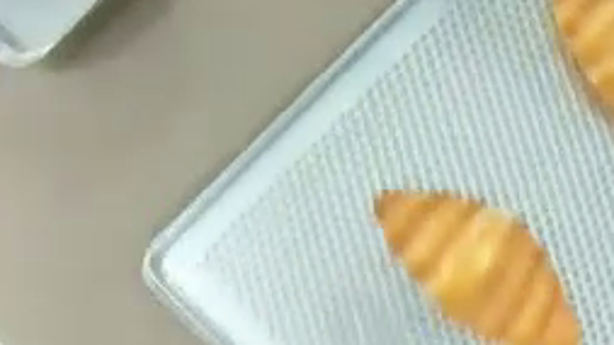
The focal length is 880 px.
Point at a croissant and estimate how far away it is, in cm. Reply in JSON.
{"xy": [476, 258], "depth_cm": 48.4}
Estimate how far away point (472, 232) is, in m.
0.491
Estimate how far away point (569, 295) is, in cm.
53.0
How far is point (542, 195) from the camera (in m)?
0.537
